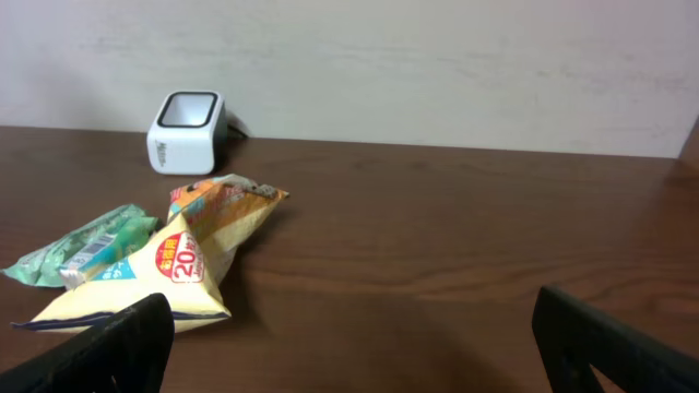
- In a horizontally flipped, selfie-style version of this photo, is the teal packet near x=113, y=247 on the right or left?
[A] right [B] left
- A
- Which side edge, left or right, would the teal packet near x=113, y=247 leave the frame through if it took the longest horizontal path out?
[A] left [B] right
- B
